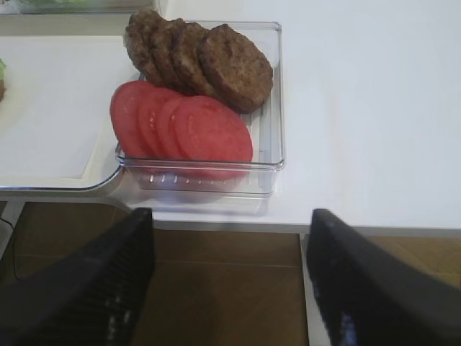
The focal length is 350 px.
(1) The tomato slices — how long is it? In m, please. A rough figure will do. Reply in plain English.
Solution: I make the tomato slices about 0.12 meters.
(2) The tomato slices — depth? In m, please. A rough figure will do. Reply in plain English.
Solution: Estimated at 0.29 meters.
